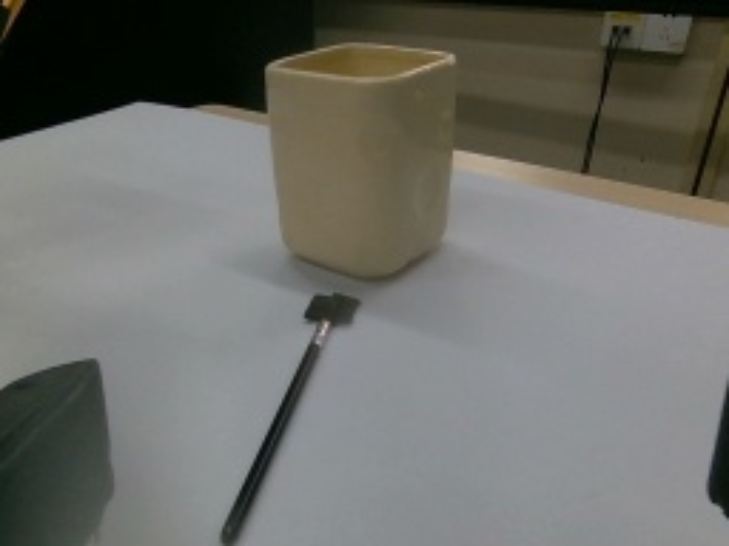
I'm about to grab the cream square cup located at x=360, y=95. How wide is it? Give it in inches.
3.8 inches

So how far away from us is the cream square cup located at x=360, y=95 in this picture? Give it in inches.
11.3 inches

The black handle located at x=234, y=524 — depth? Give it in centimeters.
21.1 centimeters

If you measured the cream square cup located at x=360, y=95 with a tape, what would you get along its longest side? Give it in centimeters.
14.0 centimeters

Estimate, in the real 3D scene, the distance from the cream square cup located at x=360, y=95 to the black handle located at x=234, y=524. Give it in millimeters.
198 millimeters

